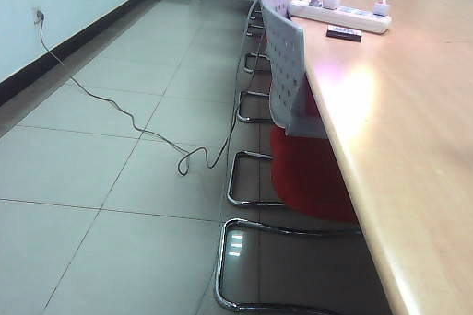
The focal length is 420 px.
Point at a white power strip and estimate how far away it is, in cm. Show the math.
Pixel: (345, 16)
Opposite edges: (288, 4), (388, 25)
Size in pixels = sqrt((388 - 288)**2 + (25 - 4)**2) = 102 px
Real size ~ 27.8 cm
Depth = focal length * real size / size in pixels = 420 * 27.8 / 102 = 114.5 cm
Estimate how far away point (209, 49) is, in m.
3.500
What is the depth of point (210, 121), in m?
2.339
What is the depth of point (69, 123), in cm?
217.5
